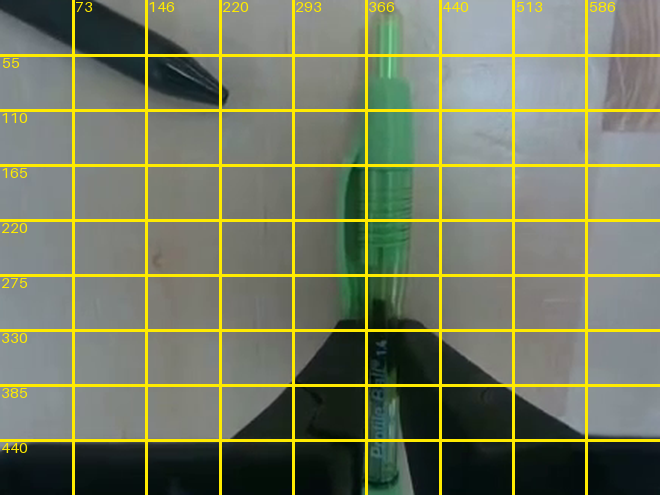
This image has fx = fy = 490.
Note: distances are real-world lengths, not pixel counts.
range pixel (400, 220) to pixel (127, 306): 6 cm
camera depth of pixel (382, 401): 10 cm
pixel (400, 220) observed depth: 10 cm
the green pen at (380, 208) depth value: 10 cm
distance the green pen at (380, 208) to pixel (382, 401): 4 cm
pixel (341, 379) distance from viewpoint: 8 cm
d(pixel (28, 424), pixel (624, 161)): 14 cm
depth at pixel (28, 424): 11 cm
